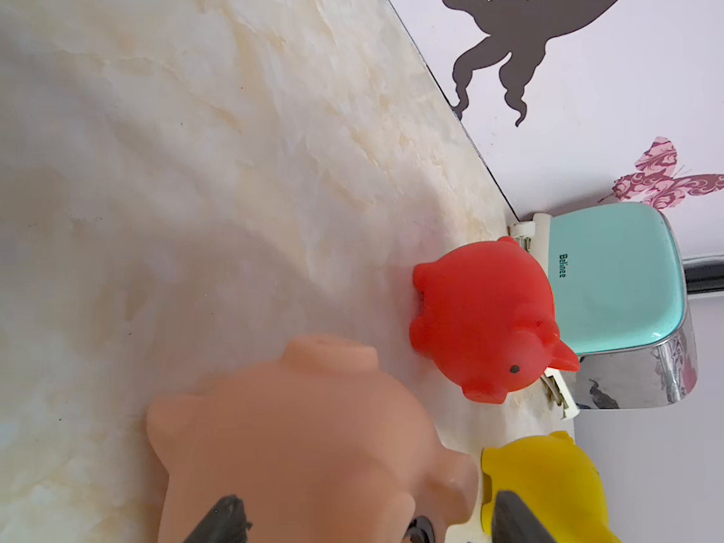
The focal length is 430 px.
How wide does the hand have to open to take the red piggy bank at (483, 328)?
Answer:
My estimate is 107 millimetres.
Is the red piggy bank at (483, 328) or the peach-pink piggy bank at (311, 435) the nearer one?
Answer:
Closer: the peach-pink piggy bank
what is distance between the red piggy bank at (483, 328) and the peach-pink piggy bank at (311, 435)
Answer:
Just about 200 millimetres.
